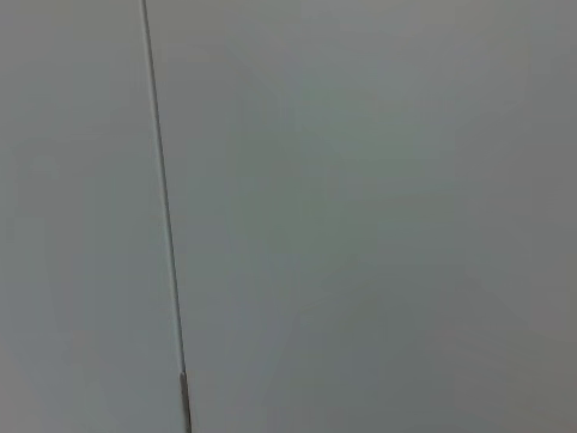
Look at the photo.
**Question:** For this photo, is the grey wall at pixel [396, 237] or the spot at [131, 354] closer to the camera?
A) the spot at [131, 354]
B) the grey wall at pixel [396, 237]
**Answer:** B

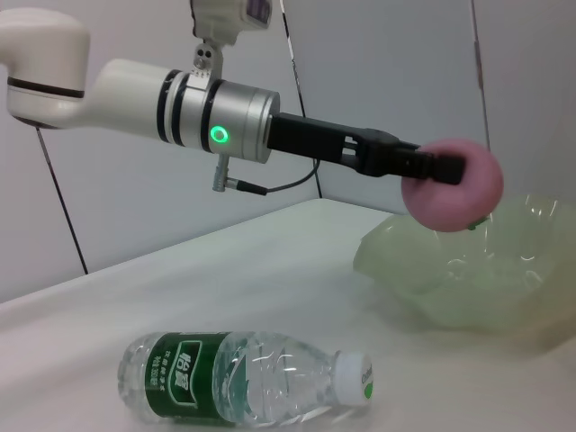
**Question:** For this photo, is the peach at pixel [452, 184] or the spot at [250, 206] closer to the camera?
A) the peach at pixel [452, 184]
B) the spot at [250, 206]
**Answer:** A

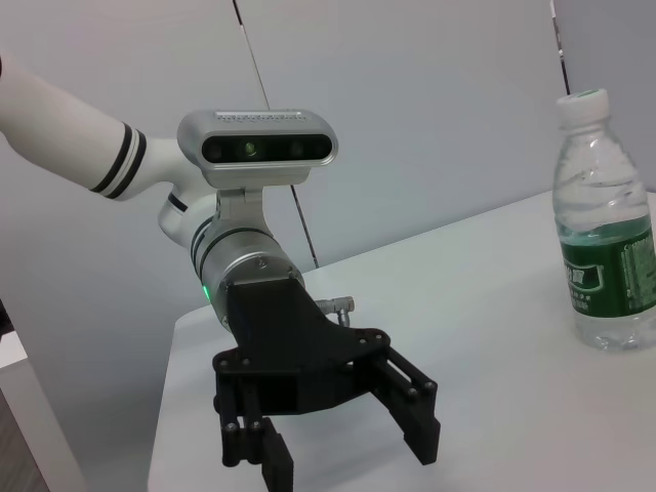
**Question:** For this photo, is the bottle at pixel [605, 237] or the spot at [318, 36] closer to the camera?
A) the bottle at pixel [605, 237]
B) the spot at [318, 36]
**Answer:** A

